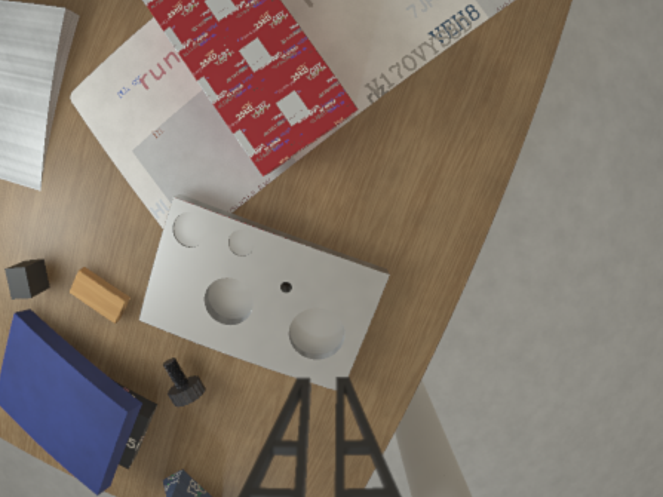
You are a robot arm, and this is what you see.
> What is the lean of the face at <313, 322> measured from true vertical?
90°.
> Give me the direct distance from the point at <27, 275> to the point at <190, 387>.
8 inches.
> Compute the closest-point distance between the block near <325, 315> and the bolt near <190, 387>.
1 inch.
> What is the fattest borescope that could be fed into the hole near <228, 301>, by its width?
2 inches.
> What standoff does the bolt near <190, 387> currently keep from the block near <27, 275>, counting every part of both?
6 inches.
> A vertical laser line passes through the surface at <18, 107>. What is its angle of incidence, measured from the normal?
10°.
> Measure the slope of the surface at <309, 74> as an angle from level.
0°.
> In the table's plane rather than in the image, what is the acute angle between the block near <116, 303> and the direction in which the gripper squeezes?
34°.
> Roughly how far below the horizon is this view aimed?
78°.
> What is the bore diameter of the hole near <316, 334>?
2 inches.
